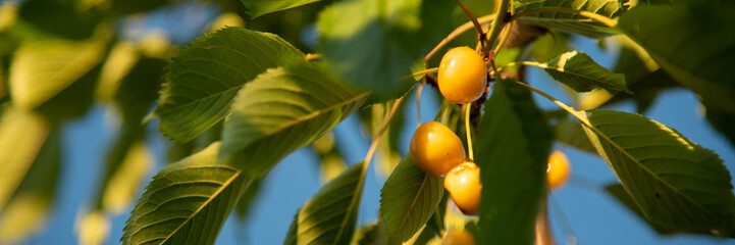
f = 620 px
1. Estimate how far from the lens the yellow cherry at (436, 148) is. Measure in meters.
0.232 m
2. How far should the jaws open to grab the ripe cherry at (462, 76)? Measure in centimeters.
1.7 cm
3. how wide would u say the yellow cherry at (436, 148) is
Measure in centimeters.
1.8 cm
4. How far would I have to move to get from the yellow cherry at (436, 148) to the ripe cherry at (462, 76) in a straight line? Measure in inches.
1.2 in
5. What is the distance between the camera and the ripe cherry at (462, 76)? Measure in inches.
8.7 in
